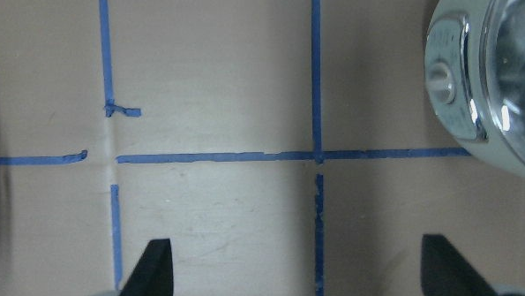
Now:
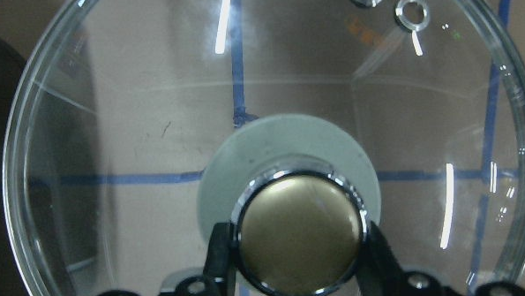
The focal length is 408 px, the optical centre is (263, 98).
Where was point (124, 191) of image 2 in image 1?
[19, 172]
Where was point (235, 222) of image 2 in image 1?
moved
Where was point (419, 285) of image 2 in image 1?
on the gripper
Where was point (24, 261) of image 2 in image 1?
out of view
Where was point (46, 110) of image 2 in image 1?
out of view
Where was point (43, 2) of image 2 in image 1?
out of view
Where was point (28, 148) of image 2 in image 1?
out of view
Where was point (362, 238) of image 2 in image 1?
on the gripper
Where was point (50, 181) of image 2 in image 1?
out of view
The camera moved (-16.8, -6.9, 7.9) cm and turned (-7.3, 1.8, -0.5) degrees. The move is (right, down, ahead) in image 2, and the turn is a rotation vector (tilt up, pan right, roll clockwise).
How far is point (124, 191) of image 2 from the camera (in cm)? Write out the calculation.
Match in image 1: (19, 172)
Lens distortion: small
Corrected for the turn = (19, 172) rotated by (7.3, -1.8, 0.5) degrees = (5, 118)
Parallax in x = 5 - 124 = -119 px
Pixels from centre = 5 - 263 = -258 px
Depth = (focal length * move right - pixels from centre * move ahead) / parallax = (408 * (-16.8) - (-258) * 7.9) / (-119) = (-6854.4 - (-2038.2)) / (-119) = -4816.2 / (-119) = 40.5 cm
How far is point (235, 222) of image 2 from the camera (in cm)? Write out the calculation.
Match in image 1: it moved, so can't triangulate
Estimated depth ≈ 13.5 cm
